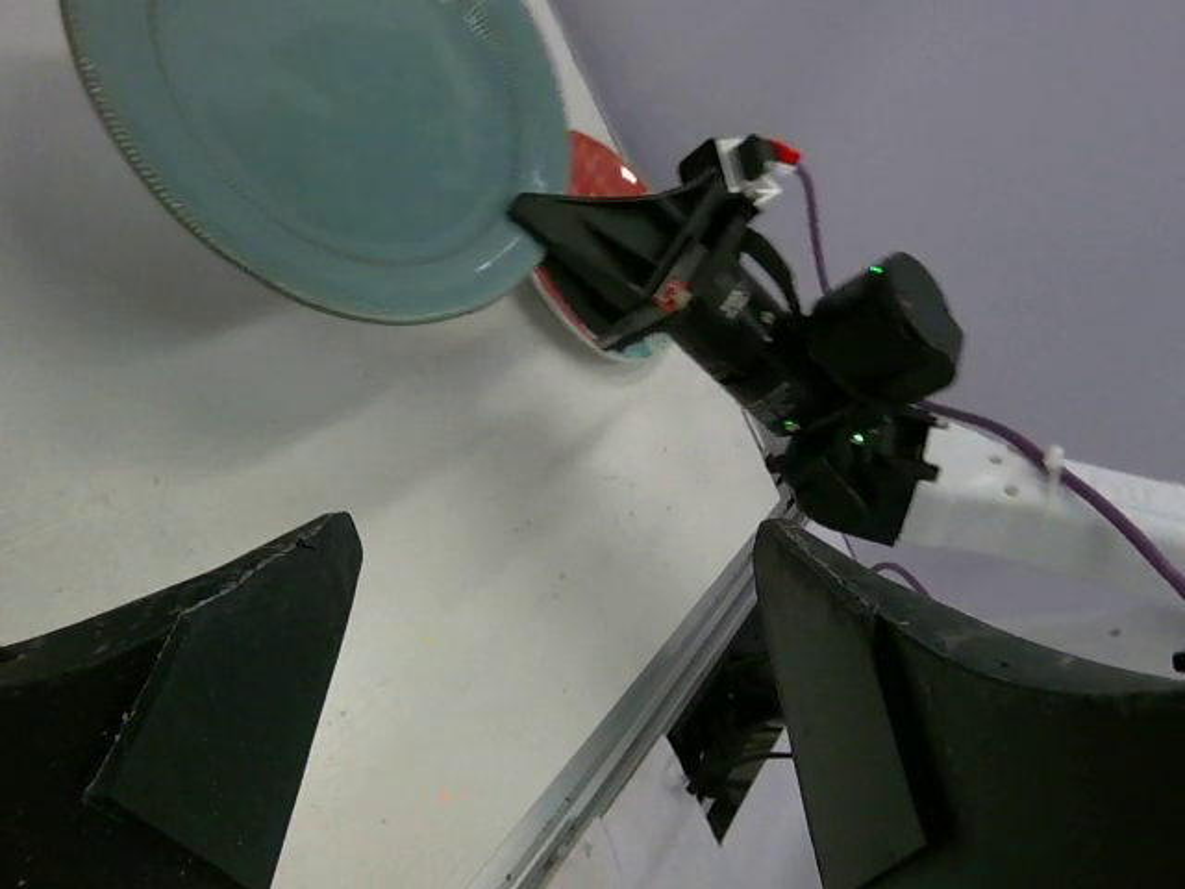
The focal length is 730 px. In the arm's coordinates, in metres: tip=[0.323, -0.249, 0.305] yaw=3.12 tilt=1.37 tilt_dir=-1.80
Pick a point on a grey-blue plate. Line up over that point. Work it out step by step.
Grey-blue plate: at (347, 147)
Spot straight below the gripper: (133, 651)
Offset right in the picture ≈ -0.005 m (as if seen from straight overhead; perspective puts the point's pixel right of the landing spot)
Offset up in the picture ≈ 0.189 m
Picture right, in the arm's axes = (cos(yaw), sin(yaw)) = (cos(3.12), sin(3.12)) = (-1.000, 0.022)
Picture up, in the arm's axes = (-sin(yaw), cos(yaw)) = (-0.022, -1.000)
Move = offset right × picture right + offset up × picture up = -0.005 × (-1.000, 0.022) + 0.189 × (-0.022, -1.000) = (0.001, -0.189) m
Goal = tip + move = (0.323, -0.249) + (0.001, -0.189) = (0.324, -0.438) m
Length of the move = √(0.001² + (-0.189)²) = 0.189 m
Already lined up (within 0.02 m)? 0.189 ≥ 0.02, so no
